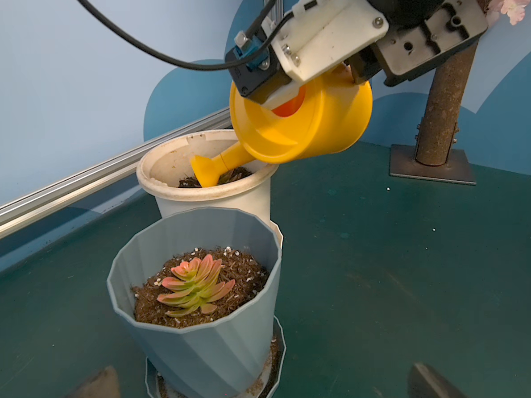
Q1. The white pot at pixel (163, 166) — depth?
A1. approximately 38 cm

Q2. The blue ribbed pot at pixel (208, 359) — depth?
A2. approximately 20 cm

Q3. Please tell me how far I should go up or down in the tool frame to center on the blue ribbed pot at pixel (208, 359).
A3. 9 cm down

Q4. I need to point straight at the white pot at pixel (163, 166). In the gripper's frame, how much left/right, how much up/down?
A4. 13 cm left; 5 cm down

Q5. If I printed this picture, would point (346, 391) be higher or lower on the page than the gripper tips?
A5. lower

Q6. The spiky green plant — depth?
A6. approximately 24 cm

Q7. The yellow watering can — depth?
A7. approximately 23 cm

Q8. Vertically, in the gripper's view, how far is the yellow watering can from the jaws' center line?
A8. 3 cm up

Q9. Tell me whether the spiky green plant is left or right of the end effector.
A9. left

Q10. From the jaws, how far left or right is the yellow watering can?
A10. 4 cm right

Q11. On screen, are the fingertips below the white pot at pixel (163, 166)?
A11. yes

